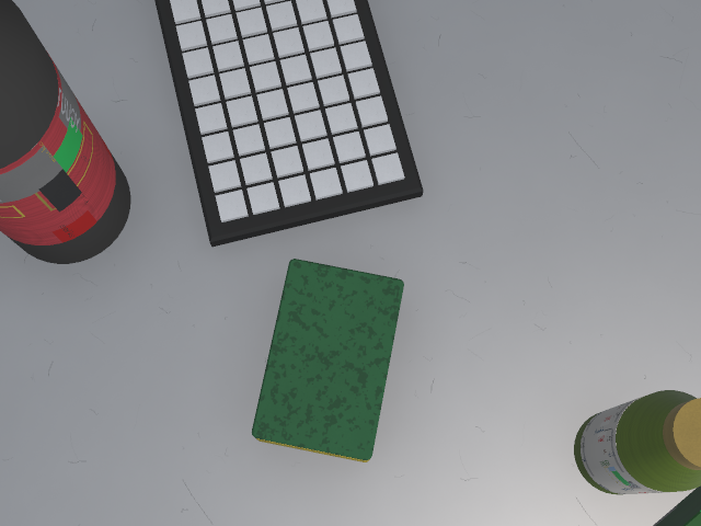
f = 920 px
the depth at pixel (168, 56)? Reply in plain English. The z-distance from the camera to pixel (168, 56) is 0.570 metres.
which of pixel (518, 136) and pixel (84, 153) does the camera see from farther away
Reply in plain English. Looking at pixel (518, 136) and pixel (84, 153), the one further back is pixel (518, 136).
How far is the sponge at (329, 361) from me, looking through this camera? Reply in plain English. The sponge at (329, 361) sits 0.506 metres from the camera.
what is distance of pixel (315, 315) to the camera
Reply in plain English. The range from the camera to pixel (315, 315) is 0.512 metres.
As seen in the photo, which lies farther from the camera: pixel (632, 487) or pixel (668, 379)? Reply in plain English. Between pixel (632, 487) and pixel (668, 379), the greater distance from the camera belongs to pixel (668, 379).
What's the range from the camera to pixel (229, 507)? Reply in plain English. From the lens, pixel (229, 507) is about 0.513 metres away.
